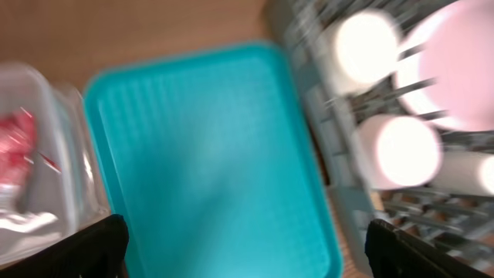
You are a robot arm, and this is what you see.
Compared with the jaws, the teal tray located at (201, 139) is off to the left.
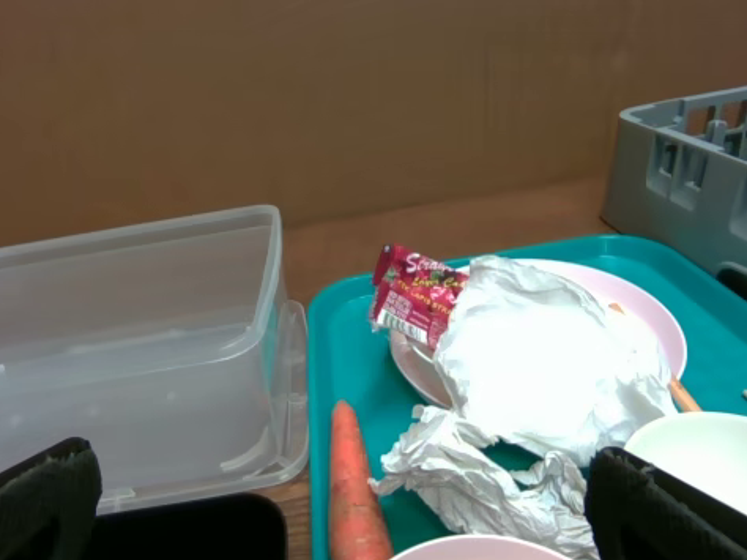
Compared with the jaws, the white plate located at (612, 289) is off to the right.
